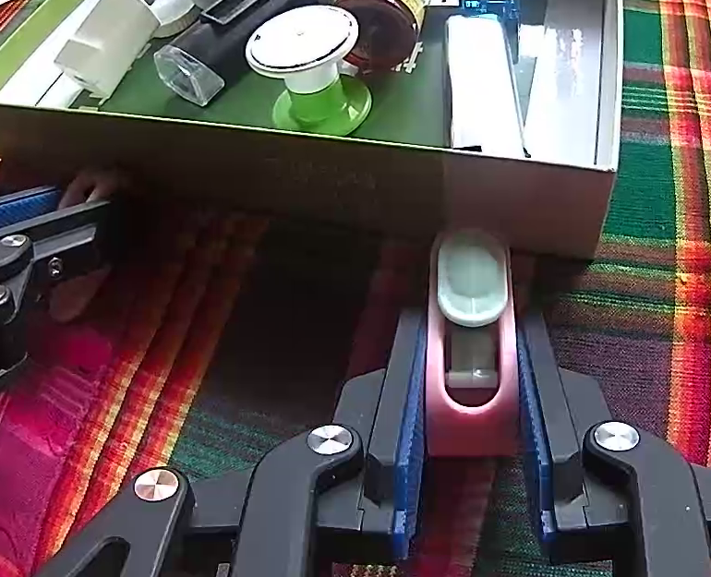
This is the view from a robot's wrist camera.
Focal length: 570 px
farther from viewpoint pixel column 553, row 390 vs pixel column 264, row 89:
pixel column 264, row 89
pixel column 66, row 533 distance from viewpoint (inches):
5.1
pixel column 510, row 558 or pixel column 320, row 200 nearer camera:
pixel column 510, row 558
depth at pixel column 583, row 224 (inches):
4.9
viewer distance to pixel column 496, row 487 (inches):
4.6
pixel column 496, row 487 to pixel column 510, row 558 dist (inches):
0.7
